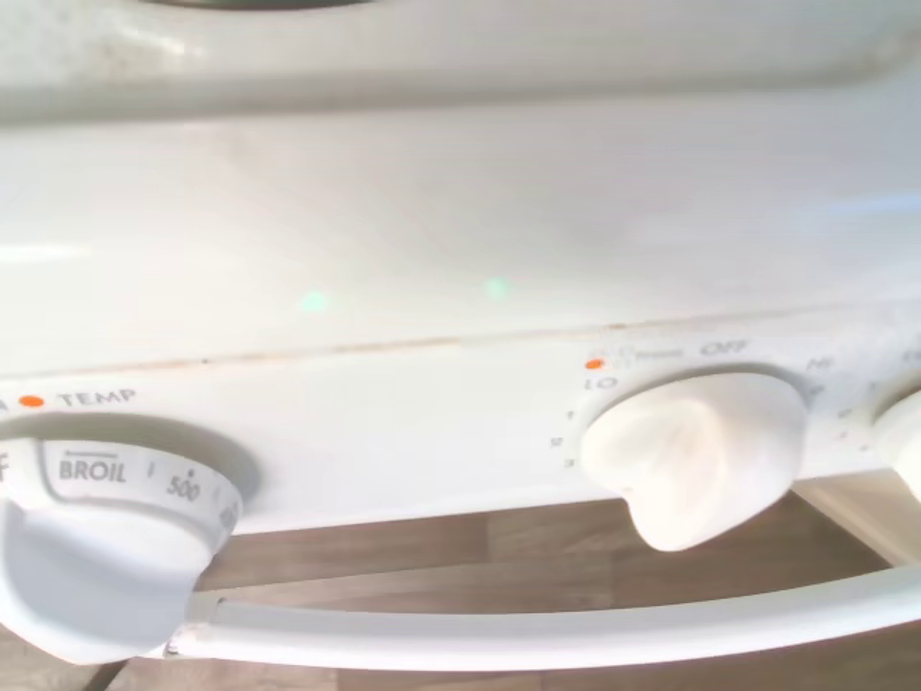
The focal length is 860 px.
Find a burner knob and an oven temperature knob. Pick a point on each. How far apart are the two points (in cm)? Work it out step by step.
Burner knob: pixel (691, 454), depth ≈ 17.6 cm
Oven temperature knob: pixel (101, 547), depth ≈ 16.7 cm
Offset in the image plane ≈ 11.7 cm
Depth offset = 17.6 - 16.7 = 0.9 cm
Straight-line distance = sqrt(offset in the image plane^2 + depth offset^2) = sqrt(11.7^2 + 0.9^2) = 11.7 cm
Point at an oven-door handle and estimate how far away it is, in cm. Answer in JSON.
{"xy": [576, 628], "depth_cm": 28.1}
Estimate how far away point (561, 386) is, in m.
0.179
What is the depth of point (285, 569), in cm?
103.0
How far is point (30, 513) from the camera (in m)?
0.157
